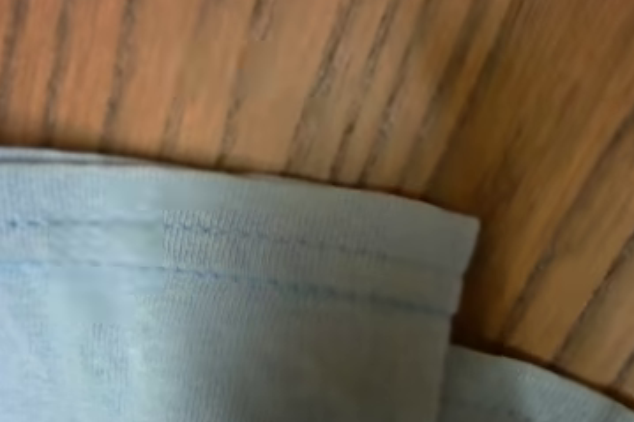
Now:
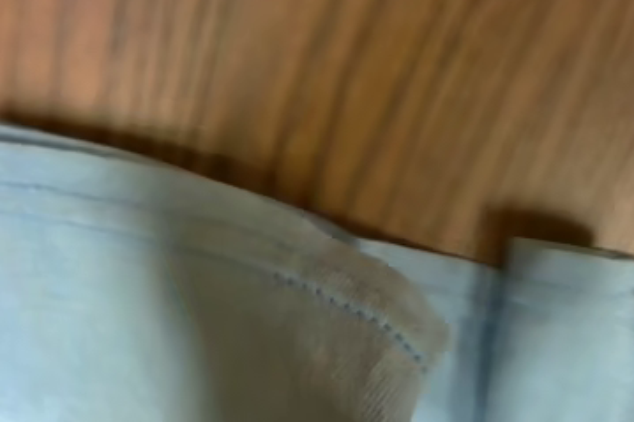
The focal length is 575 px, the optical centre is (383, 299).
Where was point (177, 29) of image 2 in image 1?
[415, 84]
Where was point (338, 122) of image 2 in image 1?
out of view
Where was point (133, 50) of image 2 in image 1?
[342, 111]
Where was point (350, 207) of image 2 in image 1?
[630, 379]
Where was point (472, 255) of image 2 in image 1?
out of view
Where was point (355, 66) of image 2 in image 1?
out of view
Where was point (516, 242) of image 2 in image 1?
out of view
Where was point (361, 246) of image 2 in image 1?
out of view
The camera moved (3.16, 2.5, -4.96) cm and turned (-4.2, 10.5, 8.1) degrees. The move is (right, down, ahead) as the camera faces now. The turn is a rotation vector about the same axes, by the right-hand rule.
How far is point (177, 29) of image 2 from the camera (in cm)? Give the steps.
Same point in image 1: (415, 84)
Lens distortion: small
Without the rotation = (415, 84) rotated by (4.2, -10.5, -8.1) degrees = (274, 37)
Parallax in x = 274 − 177 = 97 px
Pixels from centre = 274 − 383 = -109 px
Depth = (focal length × move right − pixels from centre × move ahead) / parallax = (575 × 3.16 − (-109) × (-4.96)) / 97 = (1817 − 540.64) / 97 = 1276.36 / 97 = 13.2 cm
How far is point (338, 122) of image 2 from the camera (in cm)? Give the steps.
Same point in image 1: out of view, so can't triangulate
Depth ≈ 13.9 cm
